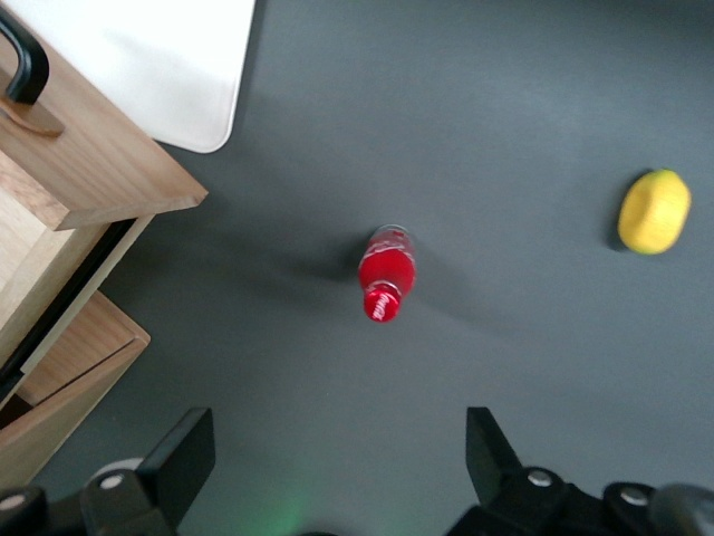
Question: Checking: how far is point (392, 344) from my camera right now in centimetres? No need to be exact.
Answer: 54 cm

Question: Camera distance of point (585, 85) in centimetres? No need to be exact.
Answer: 43 cm

Question: Now find how far point (376, 468) is from point (596, 57). Answer in centimetres. No need to be exact.
Answer: 56 cm

Question: how far apart point (503, 467) and point (340, 395)
Answer in centimetres. No need to be exact.
Answer: 48 cm

Question: Quick sanity check: point (596, 57) more than 91 cm out from the camera? True or false?
Answer: false

